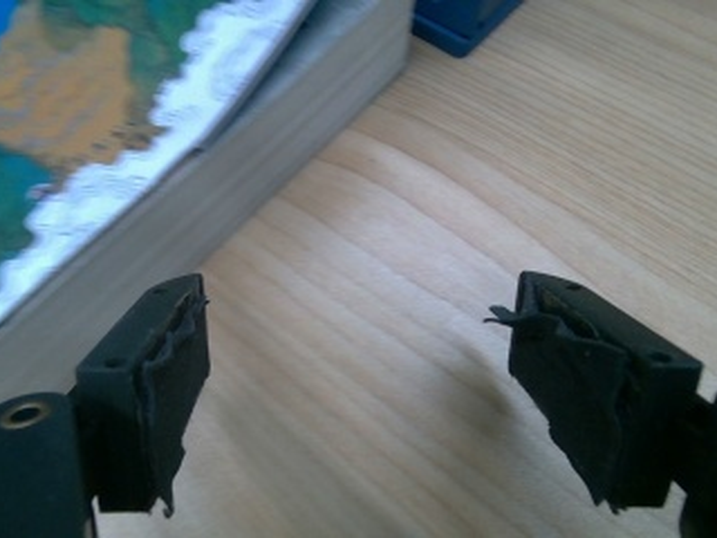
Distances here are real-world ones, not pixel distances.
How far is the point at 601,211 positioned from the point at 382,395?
78 mm

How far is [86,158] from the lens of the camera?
9.4 centimetres

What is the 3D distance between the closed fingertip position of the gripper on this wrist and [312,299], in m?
0.014

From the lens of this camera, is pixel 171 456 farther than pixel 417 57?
No

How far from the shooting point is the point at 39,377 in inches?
3.82

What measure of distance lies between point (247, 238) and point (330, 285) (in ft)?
0.086

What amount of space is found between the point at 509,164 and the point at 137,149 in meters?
0.100

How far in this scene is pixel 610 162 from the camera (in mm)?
144

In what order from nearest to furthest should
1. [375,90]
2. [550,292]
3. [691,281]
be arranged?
[550,292], [691,281], [375,90]

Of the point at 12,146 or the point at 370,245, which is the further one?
the point at 370,245

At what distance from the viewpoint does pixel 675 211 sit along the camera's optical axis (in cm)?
13.8

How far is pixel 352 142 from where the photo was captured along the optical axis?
0.144m

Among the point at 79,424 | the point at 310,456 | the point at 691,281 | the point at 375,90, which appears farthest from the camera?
the point at 375,90

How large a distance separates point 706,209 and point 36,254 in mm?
162

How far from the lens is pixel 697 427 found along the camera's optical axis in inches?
2.61

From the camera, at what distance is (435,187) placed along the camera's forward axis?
13.8 centimetres

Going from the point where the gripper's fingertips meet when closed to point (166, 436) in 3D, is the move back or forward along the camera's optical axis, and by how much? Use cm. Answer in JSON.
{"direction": "back", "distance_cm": 4.5}

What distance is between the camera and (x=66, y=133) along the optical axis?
0.316ft

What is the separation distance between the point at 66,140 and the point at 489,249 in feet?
0.337

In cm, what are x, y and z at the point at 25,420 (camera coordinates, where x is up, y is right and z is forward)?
(-1.9, -4.2, 5.8)

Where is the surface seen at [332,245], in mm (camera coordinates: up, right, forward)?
(6, -7, 129)

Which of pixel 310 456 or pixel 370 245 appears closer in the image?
pixel 310 456

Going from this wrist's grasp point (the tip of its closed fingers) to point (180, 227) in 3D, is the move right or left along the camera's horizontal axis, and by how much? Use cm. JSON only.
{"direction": "left", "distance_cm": 4.0}

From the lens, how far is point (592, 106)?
0.153 meters

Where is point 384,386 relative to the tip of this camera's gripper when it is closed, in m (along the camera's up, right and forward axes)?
(-0.021, 0.007, 0.001)

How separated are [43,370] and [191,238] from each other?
0.140ft

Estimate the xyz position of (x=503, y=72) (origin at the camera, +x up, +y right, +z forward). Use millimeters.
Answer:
(62, 45, 158)
